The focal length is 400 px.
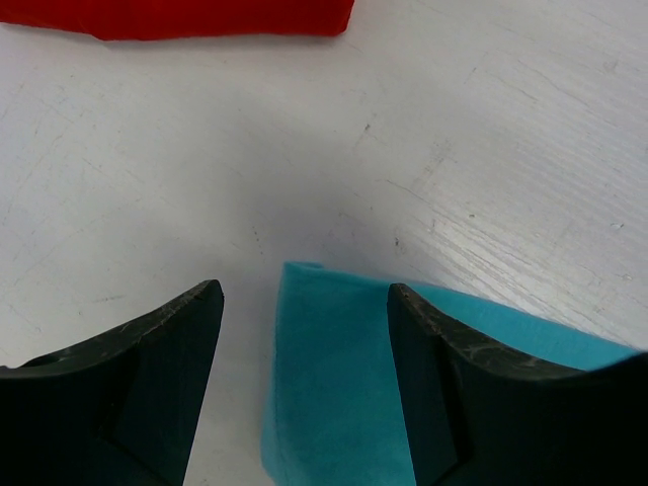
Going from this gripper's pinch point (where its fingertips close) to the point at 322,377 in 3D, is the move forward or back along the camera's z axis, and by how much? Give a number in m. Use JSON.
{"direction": "forward", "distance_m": 0.019}

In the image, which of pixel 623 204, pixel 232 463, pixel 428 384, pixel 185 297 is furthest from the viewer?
pixel 232 463

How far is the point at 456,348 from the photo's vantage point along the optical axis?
84mm

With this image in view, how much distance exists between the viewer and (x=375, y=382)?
165 mm

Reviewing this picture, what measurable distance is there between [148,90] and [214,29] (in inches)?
1.76

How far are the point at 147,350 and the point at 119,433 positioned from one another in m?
0.018

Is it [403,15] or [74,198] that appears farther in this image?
[74,198]

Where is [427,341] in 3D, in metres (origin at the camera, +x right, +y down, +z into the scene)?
(0.027, 0.023, 0.094)

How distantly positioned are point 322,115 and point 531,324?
0.390 ft

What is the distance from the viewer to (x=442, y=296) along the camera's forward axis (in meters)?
0.159

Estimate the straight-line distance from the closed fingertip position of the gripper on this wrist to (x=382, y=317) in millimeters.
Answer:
37

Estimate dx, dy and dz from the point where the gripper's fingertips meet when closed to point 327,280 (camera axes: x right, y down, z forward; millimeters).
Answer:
(10, -2, 18)

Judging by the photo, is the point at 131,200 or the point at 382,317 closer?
the point at 382,317

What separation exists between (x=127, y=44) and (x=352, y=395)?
0.621 feet

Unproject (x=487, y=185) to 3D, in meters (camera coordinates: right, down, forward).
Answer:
(0.068, -0.024, 0.157)

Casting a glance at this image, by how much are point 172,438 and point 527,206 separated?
146mm

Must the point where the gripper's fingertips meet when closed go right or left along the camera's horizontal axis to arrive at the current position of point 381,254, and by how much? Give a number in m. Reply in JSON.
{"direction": "right", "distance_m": 0.032}

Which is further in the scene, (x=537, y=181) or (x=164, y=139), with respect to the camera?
(x=164, y=139)

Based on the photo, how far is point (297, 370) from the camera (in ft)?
0.561

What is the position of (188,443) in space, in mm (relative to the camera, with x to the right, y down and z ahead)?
(-38, 59, 117)

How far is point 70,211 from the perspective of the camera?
190 millimetres

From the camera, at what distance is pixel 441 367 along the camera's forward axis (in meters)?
0.084

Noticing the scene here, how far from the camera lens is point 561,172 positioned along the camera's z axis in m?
0.152

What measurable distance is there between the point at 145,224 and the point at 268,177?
2.46 inches

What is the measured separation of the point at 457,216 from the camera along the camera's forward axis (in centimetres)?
15.9

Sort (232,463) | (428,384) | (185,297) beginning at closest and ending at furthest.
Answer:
(428,384) → (185,297) → (232,463)

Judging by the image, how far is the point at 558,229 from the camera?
0.499ft
